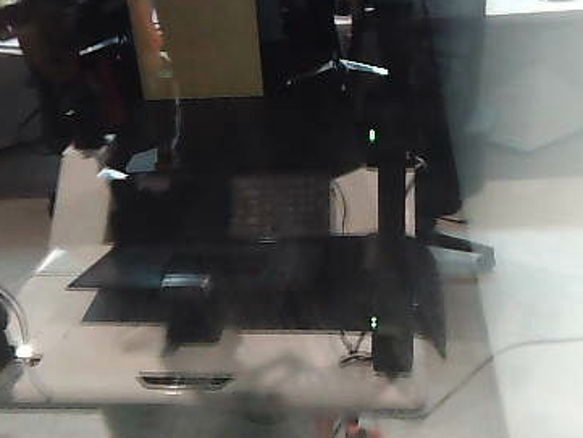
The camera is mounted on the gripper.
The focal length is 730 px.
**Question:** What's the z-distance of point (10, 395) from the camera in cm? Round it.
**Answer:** roughly 107 cm

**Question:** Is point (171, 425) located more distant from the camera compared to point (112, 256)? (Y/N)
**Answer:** N

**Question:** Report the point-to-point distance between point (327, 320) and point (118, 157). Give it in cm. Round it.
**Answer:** roughly 63 cm

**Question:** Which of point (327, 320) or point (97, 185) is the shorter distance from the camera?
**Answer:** point (327, 320)

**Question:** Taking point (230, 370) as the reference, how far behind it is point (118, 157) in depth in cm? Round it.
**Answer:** roughly 46 cm

